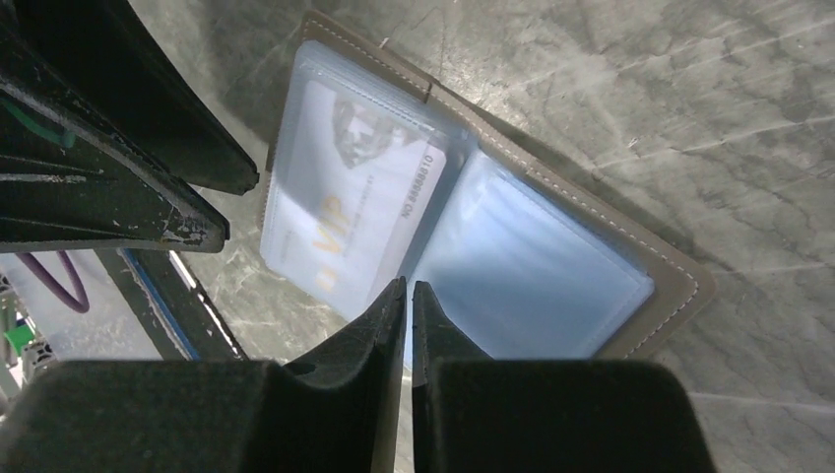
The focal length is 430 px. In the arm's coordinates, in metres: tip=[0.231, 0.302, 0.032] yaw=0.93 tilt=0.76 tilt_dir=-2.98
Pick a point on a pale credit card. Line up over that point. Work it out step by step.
Pale credit card: pixel (352, 187)
Where the gripper would land: (439, 267)
Offset right in the picture: about -0.025 m
Offset up in the picture: about 0.032 m
Picture right, in the arm's axes = (cos(yaw), sin(yaw)) = (cos(0.93), sin(0.93)) = (0.598, 0.802)
Picture up, in the arm's axes = (-sin(yaw), cos(yaw)) = (-0.802, 0.598)
Move = offset right * picture right + offset up * picture up = -0.025 * (0.598, 0.802) + 0.032 * (-0.802, 0.598) = (-0.041, -0.001) m
Target = tip + move = (0.231, 0.302) + (-0.041, -0.001) = (0.190, 0.301) m
Distance to move = sqrt((-0.041)^2 + (-0.001)^2) = 0.041 m
Lined up already (within 0.02 m)? 0.041 >= 0.02, so no
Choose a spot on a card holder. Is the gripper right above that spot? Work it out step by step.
Card holder: pixel (560, 285)
Where the gripper would land: (439, 267)
Offset right in the picture: about 0.050 m
Offset up in the picture: about 0.015 m (measured in the arm's xy plane; from this camera angle, the point appears below the landing spot)
Picture right, in the arm's axes = (cos(yaw), sin(yaw)) = (cos(0.93), sin(0.93)) = (0.598, 0.802)
Picture up, in the arm's axes = (-sin(yaw), cos(yaw)) = (-0.802, 0.598)
Move = offset right * picture right + offset up * picture up = 0.050 * (0.598, 0.802) + 0.015 * (-0.802, 0.598) = (0.018, 0.049) m
Target = tip + move = (0.231, 0.302) + (0.018, 0.049) = (0.249, 0.351) m
Distance to move = sqrt(0.018^2 + 0.049^2) = 0.052 m
Lined up (within 0.02 m)? 0.052 >= 0.02, so no
